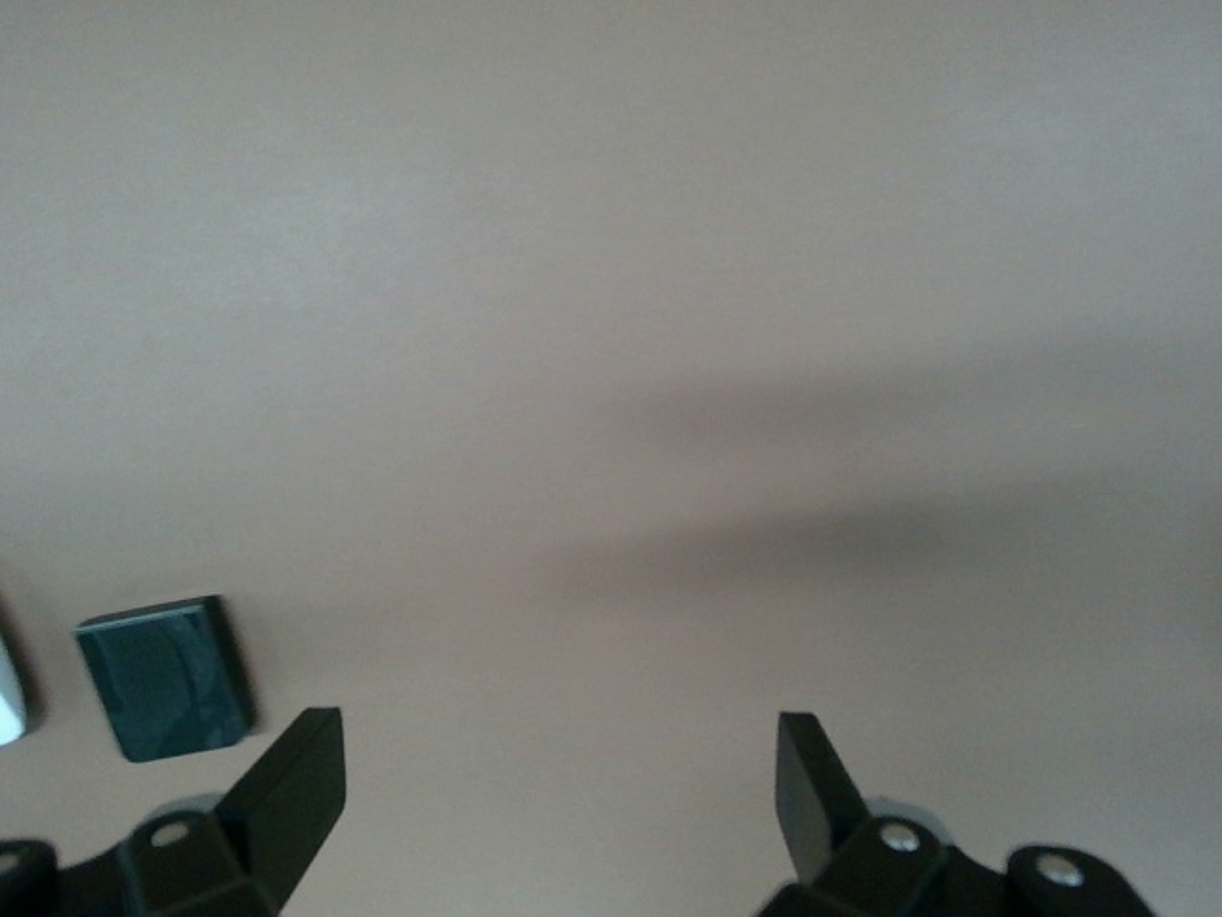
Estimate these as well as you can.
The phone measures 0.076 meters across.
